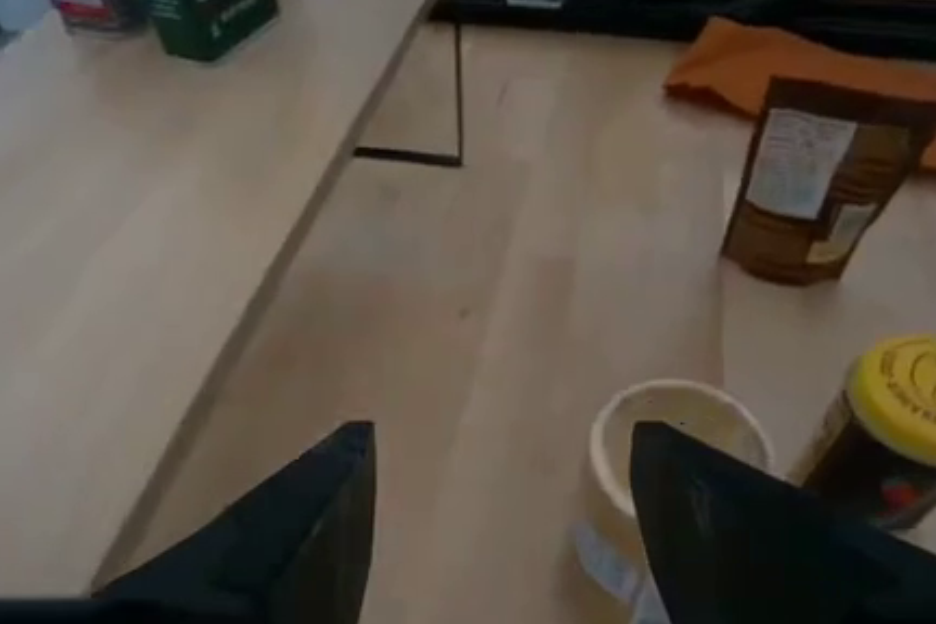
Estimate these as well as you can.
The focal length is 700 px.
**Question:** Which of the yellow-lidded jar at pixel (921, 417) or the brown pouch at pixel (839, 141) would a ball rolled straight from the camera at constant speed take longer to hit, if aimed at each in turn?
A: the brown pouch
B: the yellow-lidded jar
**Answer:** A

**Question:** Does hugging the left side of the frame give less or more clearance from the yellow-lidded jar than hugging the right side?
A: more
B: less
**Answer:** A

